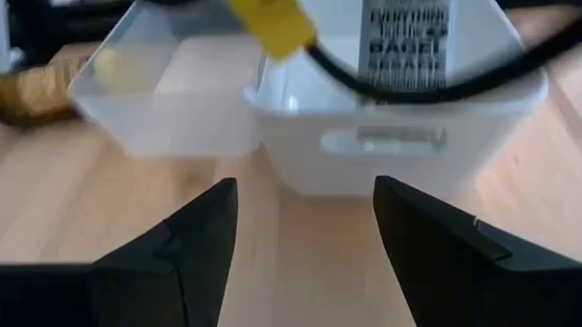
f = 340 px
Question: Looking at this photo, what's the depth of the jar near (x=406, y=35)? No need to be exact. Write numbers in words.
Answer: Six inches

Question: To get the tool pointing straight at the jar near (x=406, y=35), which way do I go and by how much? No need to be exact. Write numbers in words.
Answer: Right: two inches, up: two inches

